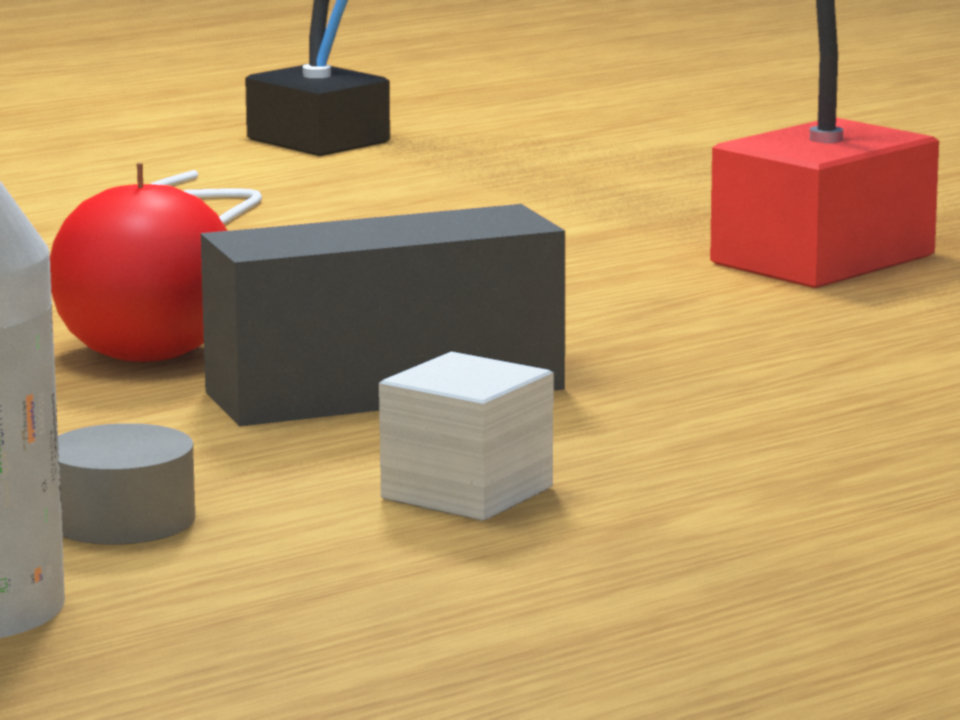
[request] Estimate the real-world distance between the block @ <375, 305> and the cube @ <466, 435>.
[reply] approximately 133 millimeters
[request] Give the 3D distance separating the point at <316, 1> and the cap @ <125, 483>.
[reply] approximately 651 millimeters
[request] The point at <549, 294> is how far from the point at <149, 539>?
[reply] approximately 229 millimeters
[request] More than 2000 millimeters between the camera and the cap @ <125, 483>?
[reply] no
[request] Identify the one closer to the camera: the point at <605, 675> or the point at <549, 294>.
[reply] the point at <605, 675>
